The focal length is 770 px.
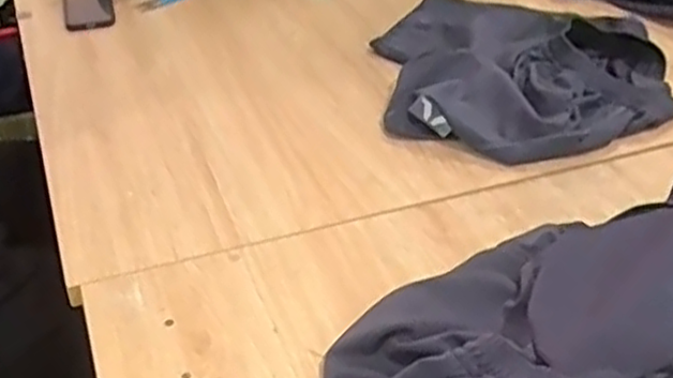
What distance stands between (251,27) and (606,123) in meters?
0.556

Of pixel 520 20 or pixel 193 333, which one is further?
pixel 520 20

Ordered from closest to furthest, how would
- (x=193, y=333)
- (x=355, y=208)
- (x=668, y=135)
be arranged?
(x=193, y=333), (x=355, y=208), (x=668, y=135)

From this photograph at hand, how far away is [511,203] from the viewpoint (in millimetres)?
826

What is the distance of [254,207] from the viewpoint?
811 mm

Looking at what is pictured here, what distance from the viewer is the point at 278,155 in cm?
90.3

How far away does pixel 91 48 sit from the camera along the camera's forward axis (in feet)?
3.714

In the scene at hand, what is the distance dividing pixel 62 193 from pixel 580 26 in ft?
2.258

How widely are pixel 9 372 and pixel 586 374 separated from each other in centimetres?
65.7

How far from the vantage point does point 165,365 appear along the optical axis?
0.644 m

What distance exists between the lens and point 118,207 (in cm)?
81.5

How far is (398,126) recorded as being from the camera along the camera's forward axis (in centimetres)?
93.2

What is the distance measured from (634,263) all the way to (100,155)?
587 millimetres

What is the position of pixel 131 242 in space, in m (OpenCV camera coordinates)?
(-0.210, 0.055, 0.773)

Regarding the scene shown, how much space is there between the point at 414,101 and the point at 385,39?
0.231 metres

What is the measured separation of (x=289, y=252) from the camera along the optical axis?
0.767m

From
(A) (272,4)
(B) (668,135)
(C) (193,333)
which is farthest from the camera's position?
(A) (272,4)

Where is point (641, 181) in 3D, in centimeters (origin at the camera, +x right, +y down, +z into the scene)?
(33.4, -0.8, 88.0)

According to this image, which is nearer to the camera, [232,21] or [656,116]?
[656,116]

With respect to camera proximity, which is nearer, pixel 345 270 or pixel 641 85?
pixel 345 270

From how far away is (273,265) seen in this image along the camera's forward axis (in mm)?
750

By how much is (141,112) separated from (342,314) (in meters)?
0.443

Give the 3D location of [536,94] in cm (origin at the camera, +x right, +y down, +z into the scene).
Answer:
(23.8, -11.3, 95.2)
